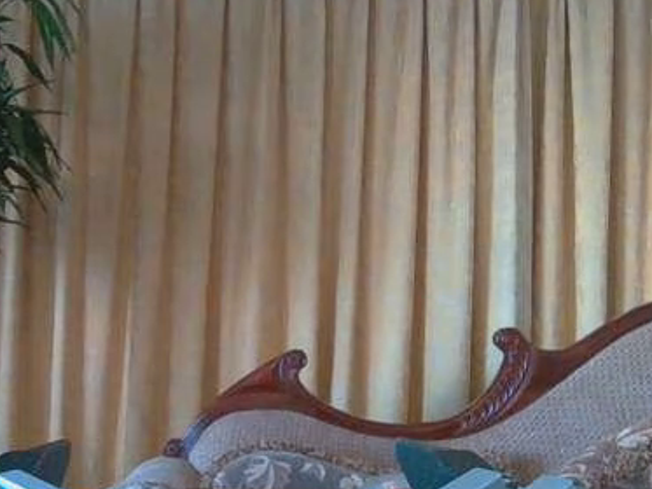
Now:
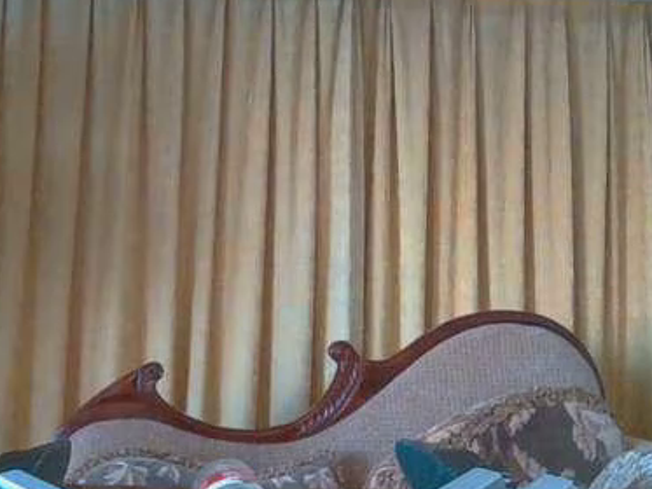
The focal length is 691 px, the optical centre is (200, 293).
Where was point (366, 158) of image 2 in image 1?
[534, 121]
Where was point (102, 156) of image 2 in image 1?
[239, 133]
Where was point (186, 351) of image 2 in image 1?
[330, 338]
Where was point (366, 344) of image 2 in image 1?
[535, 333]
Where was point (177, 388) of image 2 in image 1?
[321, 378]
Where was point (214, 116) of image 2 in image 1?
[359, 84]
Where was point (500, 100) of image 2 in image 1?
out of view
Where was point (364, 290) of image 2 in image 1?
[533, 271]
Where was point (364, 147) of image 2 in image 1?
[532, 110]
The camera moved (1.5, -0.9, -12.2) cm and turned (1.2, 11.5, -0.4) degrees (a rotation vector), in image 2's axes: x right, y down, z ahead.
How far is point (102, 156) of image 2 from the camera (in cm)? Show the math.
Match in image 1: (239, 133)
Lens distortion: small
With the camera's turn undone = (239, 133) rotated by (-1.2, -11.5, 0.4) degrees = (101, 147)
Disparity in y = 147 − 156 = -9 px, too small to triangulate
Estimated depth ≈ 255.2 cm
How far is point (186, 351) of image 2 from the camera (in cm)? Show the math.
Match in image 1: (330, 338)
Lens distortion: small
With the camera's turn undone = (330, 338) rotated by (-1.2, -11.5, 0.4) degrees = (190, 352)
Disparity in x = 190 − 186 = 4 px, too small to triangulate
Estimated depth ≈ 253.5 cm
